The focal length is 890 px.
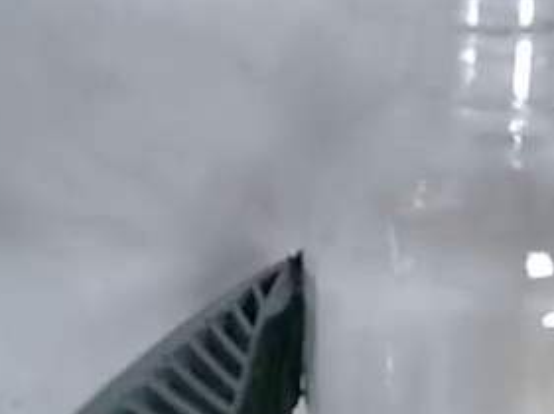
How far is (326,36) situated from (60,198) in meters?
0.044

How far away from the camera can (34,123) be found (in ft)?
0.412

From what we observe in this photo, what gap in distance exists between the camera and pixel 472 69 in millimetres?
113

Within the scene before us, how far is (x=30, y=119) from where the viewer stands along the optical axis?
125 mm

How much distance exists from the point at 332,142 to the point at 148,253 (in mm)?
32

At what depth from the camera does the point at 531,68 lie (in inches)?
4.41

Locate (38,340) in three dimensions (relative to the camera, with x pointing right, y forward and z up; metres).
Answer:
(-0.035, 0.140, -0.020)

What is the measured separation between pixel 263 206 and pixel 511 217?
0.114 ft

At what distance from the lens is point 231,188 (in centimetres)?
12.6

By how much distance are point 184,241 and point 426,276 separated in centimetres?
3.5

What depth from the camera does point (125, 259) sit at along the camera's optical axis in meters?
0.133

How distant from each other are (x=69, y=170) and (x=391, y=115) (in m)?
0.045

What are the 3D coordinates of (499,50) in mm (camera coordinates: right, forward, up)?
(29, 112, 20)

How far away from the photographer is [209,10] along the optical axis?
4.57 inches

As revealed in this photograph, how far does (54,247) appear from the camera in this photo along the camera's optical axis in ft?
0.437

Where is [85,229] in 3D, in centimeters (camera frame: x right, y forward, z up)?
(-2.7, 13.1, -0.3)

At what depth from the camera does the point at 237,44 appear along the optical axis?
0.385 ft
